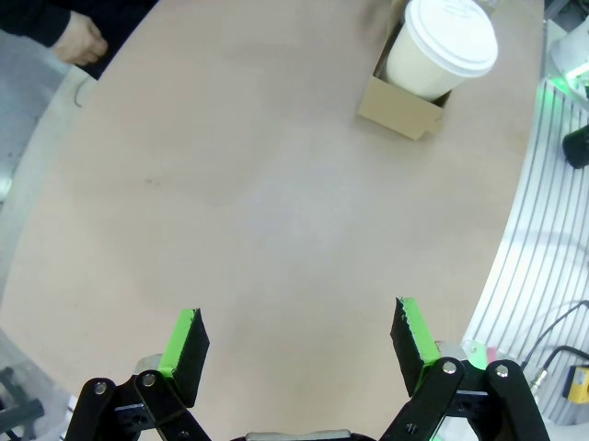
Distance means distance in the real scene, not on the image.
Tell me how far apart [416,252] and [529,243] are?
33.4 cm

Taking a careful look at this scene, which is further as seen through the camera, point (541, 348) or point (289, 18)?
point (541, 348)

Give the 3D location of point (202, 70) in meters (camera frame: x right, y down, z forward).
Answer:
(-0.124, -0.211, 0.409)

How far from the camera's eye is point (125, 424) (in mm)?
86

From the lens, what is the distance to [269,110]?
15.80 inches

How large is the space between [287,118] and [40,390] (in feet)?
5.93

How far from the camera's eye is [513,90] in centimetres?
40.6

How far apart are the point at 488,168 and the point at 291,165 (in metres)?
0.26

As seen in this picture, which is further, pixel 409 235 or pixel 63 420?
pixel 63 420

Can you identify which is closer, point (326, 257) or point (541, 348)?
point (326, 257)

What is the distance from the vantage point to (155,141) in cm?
39.7

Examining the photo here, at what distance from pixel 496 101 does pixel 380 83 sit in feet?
0.74

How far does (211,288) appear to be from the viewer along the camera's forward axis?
1.234 ft

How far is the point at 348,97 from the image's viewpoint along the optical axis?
0.40 metres

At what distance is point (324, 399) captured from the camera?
0.36 meters

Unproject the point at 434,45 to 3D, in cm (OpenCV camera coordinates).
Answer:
(11.3, -14.5, 22.5)

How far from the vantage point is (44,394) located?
1196mm
